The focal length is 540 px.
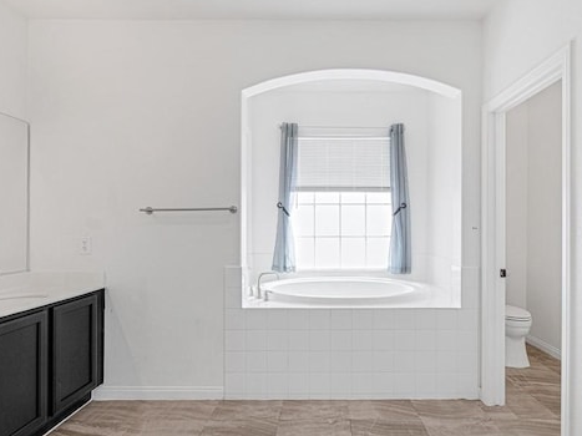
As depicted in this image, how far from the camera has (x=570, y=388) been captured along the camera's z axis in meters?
2.19

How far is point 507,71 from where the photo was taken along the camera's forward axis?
3.05 m

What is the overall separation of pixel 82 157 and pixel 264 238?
1.85 metres

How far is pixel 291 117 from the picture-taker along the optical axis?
16.4 ft

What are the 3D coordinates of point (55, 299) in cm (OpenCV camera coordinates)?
(-127, 44, 298)

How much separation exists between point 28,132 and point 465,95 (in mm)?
2902

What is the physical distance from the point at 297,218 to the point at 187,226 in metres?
1.66

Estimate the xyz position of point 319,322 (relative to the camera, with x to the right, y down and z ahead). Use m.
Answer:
(0.19, 0.69, 3.52)

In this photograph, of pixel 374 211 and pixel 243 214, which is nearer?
pixel 243 214

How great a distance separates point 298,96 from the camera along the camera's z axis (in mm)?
4996

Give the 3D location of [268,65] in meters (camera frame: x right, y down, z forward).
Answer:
(-0.15, -1.01, 3.62)

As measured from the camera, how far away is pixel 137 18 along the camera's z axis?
3606mm

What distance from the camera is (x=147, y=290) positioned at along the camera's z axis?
3.61 metres

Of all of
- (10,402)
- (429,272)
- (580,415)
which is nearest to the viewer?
(580,415)

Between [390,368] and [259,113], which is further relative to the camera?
[259,113]

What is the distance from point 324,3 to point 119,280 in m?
2.21

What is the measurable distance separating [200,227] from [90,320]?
89 cm

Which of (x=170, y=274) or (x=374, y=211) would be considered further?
(x=374, y=211)

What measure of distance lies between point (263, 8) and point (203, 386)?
2.47 meters

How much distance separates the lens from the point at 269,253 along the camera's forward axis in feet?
16.3

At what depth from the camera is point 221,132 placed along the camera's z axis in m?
3.61

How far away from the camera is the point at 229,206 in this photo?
3583 millimetres

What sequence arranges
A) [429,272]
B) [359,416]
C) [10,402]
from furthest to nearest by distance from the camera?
1. [429,272]
2. [359,416]
3. [10,402]
